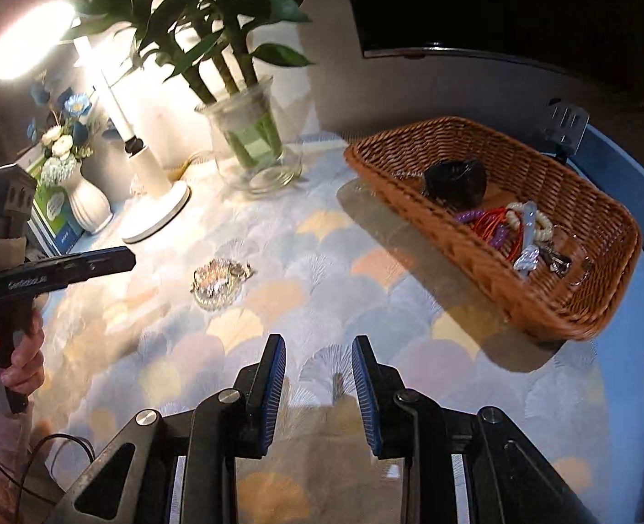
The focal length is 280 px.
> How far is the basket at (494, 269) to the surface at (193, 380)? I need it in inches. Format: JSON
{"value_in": 9.7}
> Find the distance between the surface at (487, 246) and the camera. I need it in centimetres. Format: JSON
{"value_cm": 15.8}
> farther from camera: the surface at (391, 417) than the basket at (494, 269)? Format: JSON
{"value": false}
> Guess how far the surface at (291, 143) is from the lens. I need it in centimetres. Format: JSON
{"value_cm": 42.6}
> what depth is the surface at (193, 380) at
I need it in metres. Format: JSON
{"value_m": 0.210}
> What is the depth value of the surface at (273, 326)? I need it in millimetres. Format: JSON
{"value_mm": 233}
